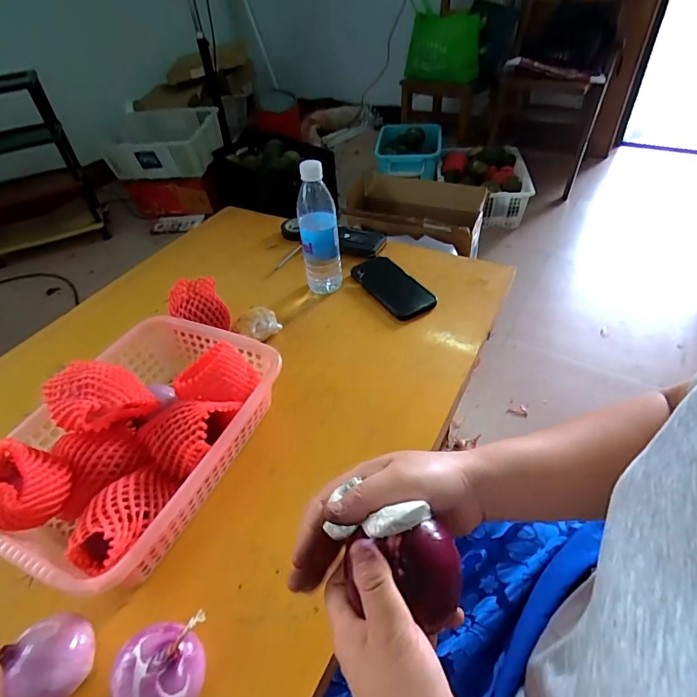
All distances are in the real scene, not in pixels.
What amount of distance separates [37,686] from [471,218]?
4.136ft

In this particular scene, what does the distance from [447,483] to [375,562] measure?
0.07 meters

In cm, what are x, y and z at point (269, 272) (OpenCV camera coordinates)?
(-14.8, -14.1, 81.6)

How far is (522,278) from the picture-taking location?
4.450 ft

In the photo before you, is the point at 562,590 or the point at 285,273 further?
the point at 285,273

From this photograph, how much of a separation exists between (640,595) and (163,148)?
2030mm

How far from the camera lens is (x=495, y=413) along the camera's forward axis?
1.09 m

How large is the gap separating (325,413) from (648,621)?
43.6 centimetres

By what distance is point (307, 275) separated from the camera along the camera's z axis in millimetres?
744

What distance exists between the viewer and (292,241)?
0.88 metres

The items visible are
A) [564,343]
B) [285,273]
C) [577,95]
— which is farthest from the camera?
[577,95]

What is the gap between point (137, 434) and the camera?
0.50 metres

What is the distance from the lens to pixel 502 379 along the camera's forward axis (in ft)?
3.83

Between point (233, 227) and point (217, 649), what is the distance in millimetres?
730

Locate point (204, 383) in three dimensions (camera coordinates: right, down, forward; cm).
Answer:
(-16.5, 4.0, 50.2)

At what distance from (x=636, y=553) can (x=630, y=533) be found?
0.035 feet

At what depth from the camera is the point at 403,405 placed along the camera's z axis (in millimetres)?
593

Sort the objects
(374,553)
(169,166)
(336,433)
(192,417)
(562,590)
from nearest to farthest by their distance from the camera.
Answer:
1. (374,553)
2. (562,590)
3. (192,417)
4. (336,433)
5. (169,166)

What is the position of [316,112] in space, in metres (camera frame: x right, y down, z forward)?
(-0.186, -1.389, 2.577)

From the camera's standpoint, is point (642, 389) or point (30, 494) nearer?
point (30, 494)

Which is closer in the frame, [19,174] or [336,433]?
[336,433]

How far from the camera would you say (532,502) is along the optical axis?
0.32 meters

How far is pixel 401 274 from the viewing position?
754 mm
